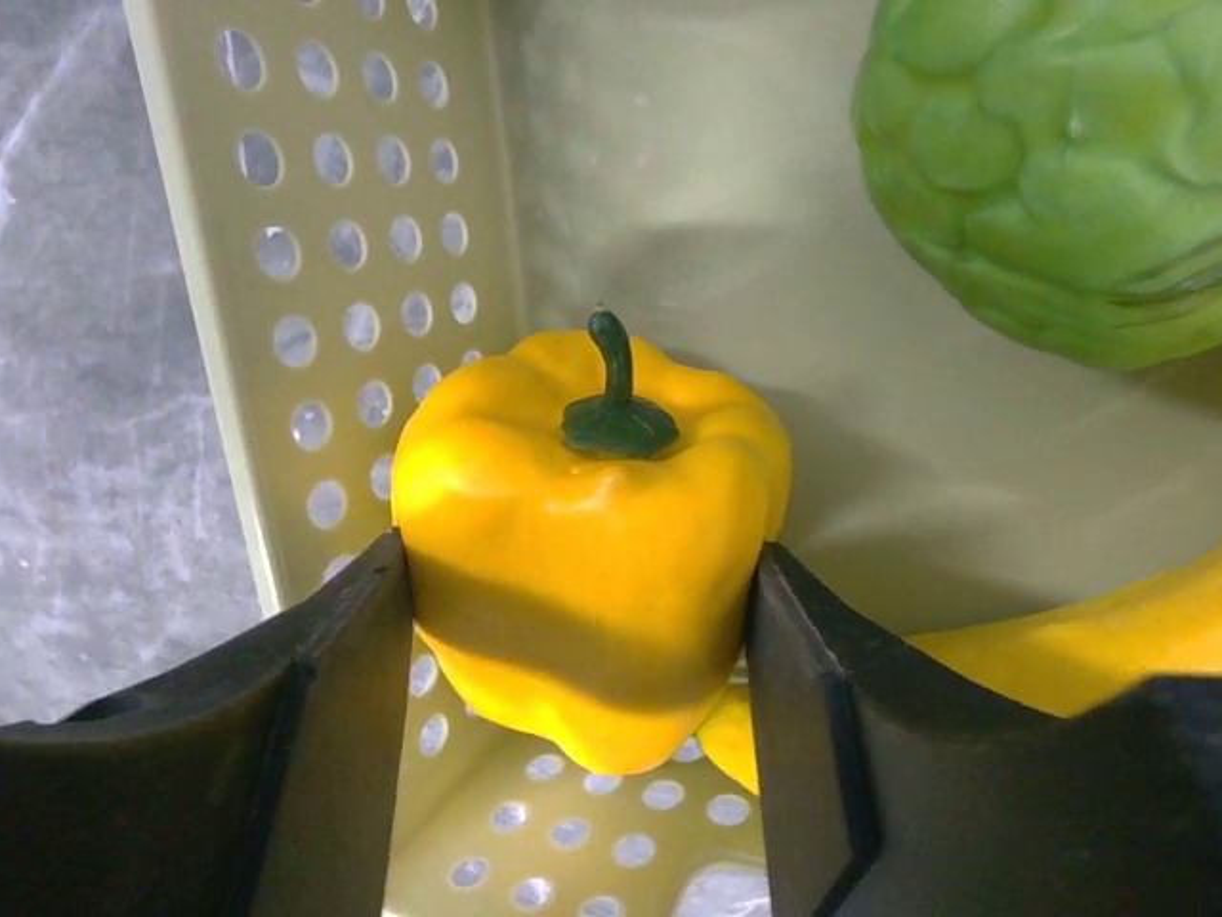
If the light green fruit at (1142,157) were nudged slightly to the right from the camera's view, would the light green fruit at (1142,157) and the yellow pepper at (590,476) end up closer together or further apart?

further apart

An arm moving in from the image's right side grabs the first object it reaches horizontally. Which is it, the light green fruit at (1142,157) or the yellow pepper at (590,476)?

the light green fruit

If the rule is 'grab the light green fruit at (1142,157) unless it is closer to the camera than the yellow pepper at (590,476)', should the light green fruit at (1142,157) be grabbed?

no

